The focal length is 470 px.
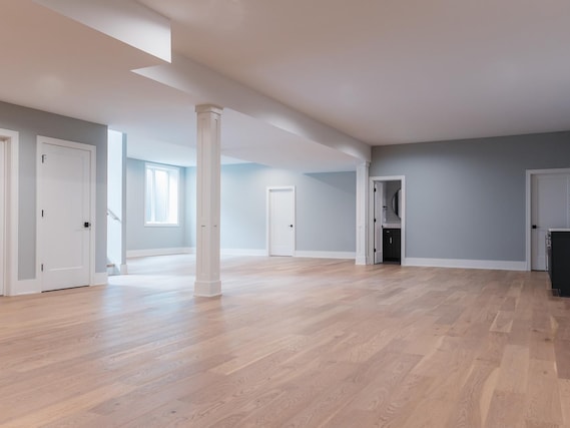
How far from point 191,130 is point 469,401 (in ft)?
18.5

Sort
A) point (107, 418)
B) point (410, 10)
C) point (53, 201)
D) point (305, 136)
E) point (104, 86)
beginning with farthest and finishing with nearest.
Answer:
1. point (305, 136)
2. point (53, 201)
3. point (104, 86)
4. point (410, 10)
5. point (107, 418)

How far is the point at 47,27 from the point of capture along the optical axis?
3376 mm

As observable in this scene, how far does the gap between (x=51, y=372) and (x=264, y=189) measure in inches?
420

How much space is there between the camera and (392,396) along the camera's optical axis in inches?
90.9

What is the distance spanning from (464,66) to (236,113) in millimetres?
2703

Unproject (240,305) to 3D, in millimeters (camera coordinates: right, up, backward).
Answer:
(-458, -947, -4922)

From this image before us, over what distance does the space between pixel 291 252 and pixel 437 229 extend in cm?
426

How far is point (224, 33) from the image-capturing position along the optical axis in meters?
4.36

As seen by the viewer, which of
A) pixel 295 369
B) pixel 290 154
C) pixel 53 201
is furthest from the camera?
pixel 290 154

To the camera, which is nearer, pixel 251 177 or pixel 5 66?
pixel 5 66

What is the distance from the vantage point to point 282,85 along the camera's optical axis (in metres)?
5.96

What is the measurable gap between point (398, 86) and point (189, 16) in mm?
2970

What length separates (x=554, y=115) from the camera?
7.55 meters

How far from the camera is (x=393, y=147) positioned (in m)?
10.3

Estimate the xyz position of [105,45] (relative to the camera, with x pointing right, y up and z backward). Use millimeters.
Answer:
(-1396, 1311, -3696)

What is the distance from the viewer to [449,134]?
918 cm

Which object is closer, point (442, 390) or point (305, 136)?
point (442, 390)

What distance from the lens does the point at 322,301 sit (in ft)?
17.2

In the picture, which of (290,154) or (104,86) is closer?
(104,86)

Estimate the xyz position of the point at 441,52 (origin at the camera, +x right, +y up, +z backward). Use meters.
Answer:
(1.59, 1.64, -4.80)

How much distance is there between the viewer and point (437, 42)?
14.9 ft

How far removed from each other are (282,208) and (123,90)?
8.28 metres
